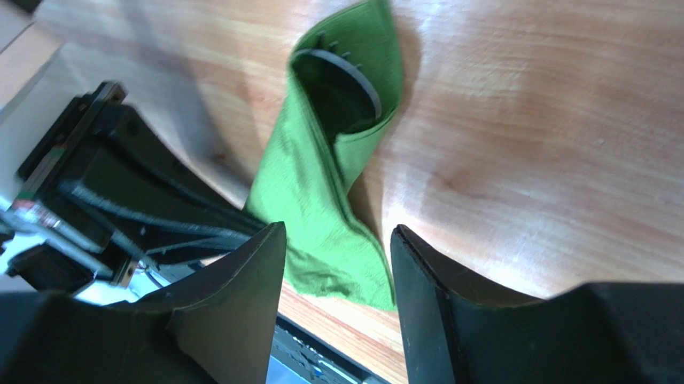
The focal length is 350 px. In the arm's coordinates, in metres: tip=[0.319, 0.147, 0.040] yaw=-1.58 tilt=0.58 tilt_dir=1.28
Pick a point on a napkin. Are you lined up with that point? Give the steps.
Napkin: at (321, 192)
Spot straight below the gripper: (368, 192)
Gap right in the picture ≈ -0.018 m
Gap up in the picture ≈ 0.002 m
Picture right, in the arm's axes = (cos(yaw), sin(yaw)) = (cos(-1.58), sin(-1.58)) = (-0.009, -1.000)
Picture up, in the arm's axes = (-sin(yaw), cos(yaw)) = (1.000, -0.009)
Move = gap right · picture right + gap up · picture up = -0.018 · (-0.009, -1.000) + 0.002 · (1.000, -0.009) = (0.002, 0.018) m
New position = tip + move = (0.319, 0.147) + (0.002, 0.018) = (0.321, 0.165) m
Length of the move = √(0.002² + 0.018²) = 0.018 m
Lined up (within 0.02 m)? 0.018 < 0.02, so yes
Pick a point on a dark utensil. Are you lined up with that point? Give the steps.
Dark utensil: at (342, 77)
Spot straight below the gripper: (368, 192)
Gap right in the picture ≈ -0.011 m
Gap up in the picture ≈ 0.059 m
Picture right, in the arm's axes = (cos(yaw), sin(yaw)) = (cos(-1.58), sin(-1.58)) = (-0.009, -1.000)
Picture up, in the arm's axes = (-sin(yaw), cos(yaw)) = (1.000, -0.009)
Move = gap right · picture right + gap up · picture up = -0.011 · (-0.009, -1.000) + 0.059 · (1.000, -0.009) = (0.059, 0.010) m
New position = tip + move = (0.319, 0.147) + (0.059, 0.010) = (0.378, 0.157) m
Length of the move = √(0.059² + 0.010²) = 0.060 m
Lined up (within 0.02 m)? 0.060 ≥ 0.02, so no
